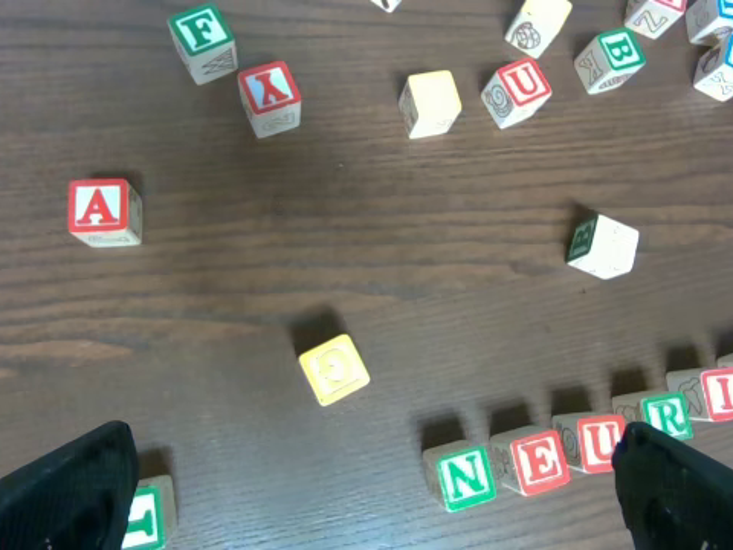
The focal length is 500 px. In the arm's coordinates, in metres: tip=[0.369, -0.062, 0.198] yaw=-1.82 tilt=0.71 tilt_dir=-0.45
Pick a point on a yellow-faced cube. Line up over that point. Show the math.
Yellow-faced cube: at (335, 372)
Going straight down, the gripper lands at: (306, 414)
Gap right in the image ≈ 0.013 m
Gap up in the image ≈ 0.024 m
Image right, in the arm's axes = (cos(yaw), sin(yaw)) = (cos(-1.82), sin(-1.82)) = (-0.247, -0.969)
Image up, in the arm's axes = (-sin(yaw), cos(yaw)) = (0.969, -0.247)
Move = gap right * image right + gap up * image up = 0.013 * (-0.247, -0.969) + 0.024 * (0.969, -0.247) = (0.020, -0.019) m
New position = tip + move = (0.369, -0.062) + (0.020, -0.019) = (0.389, -0.081) m
Distance to move = sqrt(0.020^2 + (-0.019)^2) = 0.028 m
Lined up before the move (within 0.02 m)? 0.028 >= 0.02, so no
